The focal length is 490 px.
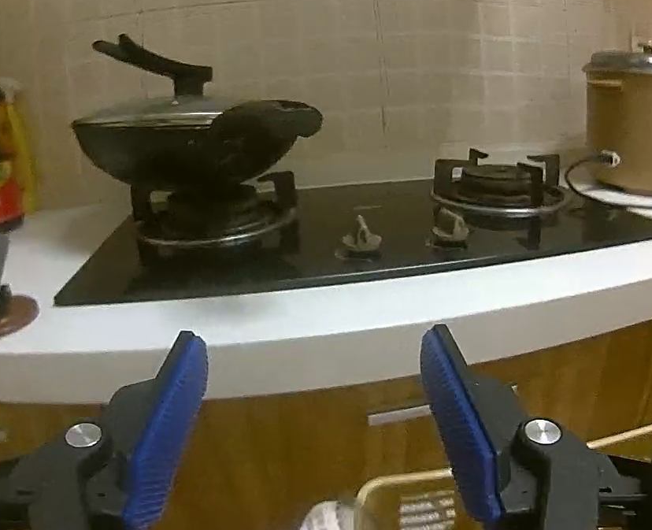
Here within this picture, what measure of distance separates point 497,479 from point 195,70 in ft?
2.01

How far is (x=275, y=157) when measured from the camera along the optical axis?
59.1 cm

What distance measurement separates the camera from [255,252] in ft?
1.74

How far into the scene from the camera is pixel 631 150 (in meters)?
0.69

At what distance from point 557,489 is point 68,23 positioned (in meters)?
0.98

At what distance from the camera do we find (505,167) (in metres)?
0.68

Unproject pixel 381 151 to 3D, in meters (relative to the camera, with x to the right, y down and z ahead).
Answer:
(0.109, -0.220, 0.922)

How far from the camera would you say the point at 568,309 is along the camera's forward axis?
393 mm

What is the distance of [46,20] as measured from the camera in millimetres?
726

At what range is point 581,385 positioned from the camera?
452 mm

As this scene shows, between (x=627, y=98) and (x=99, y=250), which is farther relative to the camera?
(x=627, y=98)

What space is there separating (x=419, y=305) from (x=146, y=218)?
406 mm

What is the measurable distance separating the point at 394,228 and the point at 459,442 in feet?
1.63

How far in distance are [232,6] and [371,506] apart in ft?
2.80

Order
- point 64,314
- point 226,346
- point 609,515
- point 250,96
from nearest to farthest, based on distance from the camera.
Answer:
point 609,515
point 226,346
point 64,314
point 250,96

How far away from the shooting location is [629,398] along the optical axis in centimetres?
48.3

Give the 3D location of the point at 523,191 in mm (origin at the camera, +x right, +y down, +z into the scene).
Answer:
(278, -99, 636)

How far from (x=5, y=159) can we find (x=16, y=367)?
1.662 feet

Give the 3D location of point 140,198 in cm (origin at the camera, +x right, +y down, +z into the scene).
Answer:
(-25.2, -8.8, 62.1)

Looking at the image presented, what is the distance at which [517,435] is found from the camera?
0.08 metres

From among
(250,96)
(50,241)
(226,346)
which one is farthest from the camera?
(250,96)

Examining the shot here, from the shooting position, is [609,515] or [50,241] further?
[50,241]
